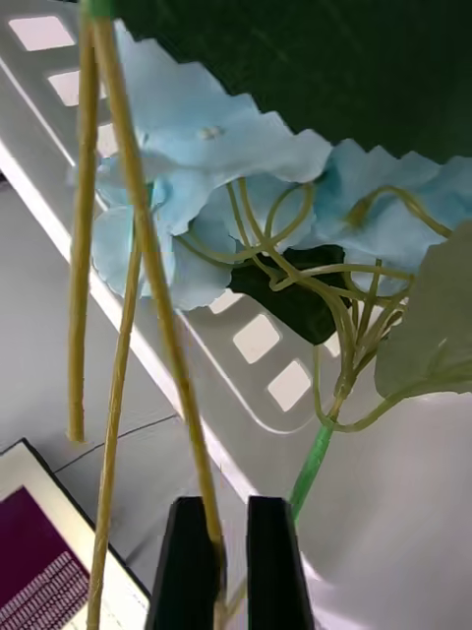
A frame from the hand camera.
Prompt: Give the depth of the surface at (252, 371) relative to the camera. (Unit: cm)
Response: I'd estimate 15.8 cm.

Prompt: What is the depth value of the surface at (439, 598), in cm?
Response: Roughly 11.7 cm from the viewpoint.

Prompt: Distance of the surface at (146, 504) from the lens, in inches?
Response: Its depth is about 56.7 in.

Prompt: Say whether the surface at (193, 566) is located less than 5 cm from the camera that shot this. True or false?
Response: False

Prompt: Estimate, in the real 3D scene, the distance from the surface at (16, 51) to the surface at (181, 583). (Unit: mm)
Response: 183 mm or so.

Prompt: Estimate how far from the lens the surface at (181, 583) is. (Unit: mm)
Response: Depth: 81 mm.

